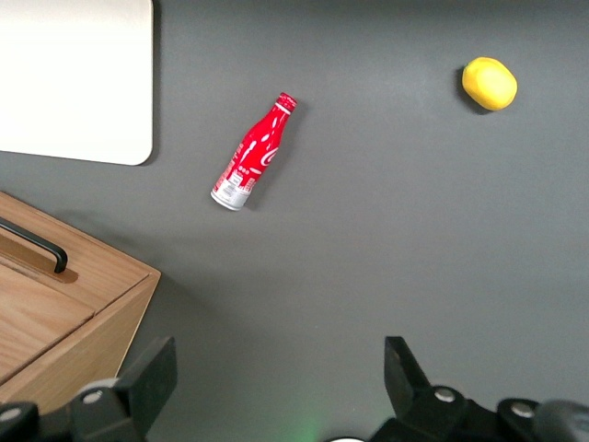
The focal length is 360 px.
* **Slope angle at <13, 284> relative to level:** 89°
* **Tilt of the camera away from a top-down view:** 14°
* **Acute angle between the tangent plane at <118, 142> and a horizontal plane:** 0°
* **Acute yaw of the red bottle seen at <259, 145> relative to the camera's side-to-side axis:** 56°
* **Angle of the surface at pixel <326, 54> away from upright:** 90°
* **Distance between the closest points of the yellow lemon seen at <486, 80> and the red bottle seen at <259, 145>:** 0.23 m
